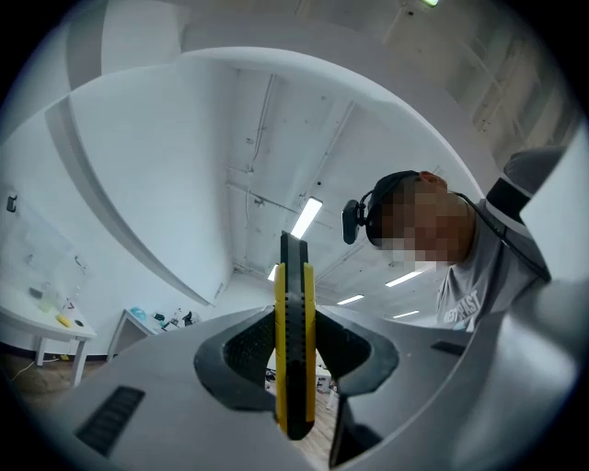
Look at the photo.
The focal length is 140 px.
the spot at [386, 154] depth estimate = 157.9 centimeters
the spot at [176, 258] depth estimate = 152.3 centimeters
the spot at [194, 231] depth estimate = 178.1 centimeters
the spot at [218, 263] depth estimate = 327.9 centimeters
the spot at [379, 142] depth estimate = 148.7 centimeters
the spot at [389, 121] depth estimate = 125.5 centimeters
